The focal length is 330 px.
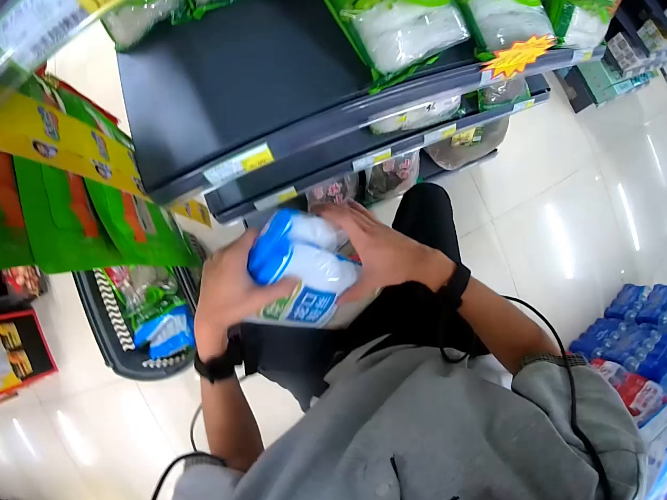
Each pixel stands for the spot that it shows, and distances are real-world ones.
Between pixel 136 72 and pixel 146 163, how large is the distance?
6.39 inches

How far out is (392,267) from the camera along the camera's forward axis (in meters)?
0.417

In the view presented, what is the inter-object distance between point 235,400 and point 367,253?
0.262 m

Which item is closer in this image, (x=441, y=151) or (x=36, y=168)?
(x=36, y=168)

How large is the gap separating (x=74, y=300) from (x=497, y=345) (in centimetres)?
159.1

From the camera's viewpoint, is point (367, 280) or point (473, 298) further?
point (367, 280)

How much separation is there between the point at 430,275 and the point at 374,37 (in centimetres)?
29.8

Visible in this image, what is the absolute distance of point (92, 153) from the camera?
247mm

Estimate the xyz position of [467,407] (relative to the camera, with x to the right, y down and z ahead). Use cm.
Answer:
(13.5, 15.1, 27.2)

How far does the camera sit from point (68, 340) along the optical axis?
1.121m

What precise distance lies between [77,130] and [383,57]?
0.335m

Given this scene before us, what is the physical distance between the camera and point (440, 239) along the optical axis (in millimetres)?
720

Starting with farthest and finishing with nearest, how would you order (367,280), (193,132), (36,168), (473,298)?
(367,280), (473,298), (193,132), (36,168)

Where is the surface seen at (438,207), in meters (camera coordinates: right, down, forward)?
(0.259, -0.101, 0.764)

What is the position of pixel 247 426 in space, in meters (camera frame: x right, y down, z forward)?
(-0.113, 0.248, 0.396)

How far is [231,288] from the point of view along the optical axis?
35.5 cm

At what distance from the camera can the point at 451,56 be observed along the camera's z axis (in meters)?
0.348

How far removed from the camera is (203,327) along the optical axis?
0.355 meters

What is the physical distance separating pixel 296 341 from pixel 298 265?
0.829 feet

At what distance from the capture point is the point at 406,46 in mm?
315

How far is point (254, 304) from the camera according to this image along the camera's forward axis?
37.1 cm

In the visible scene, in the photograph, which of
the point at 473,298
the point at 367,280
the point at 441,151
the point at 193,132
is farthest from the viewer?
the point at 441,151
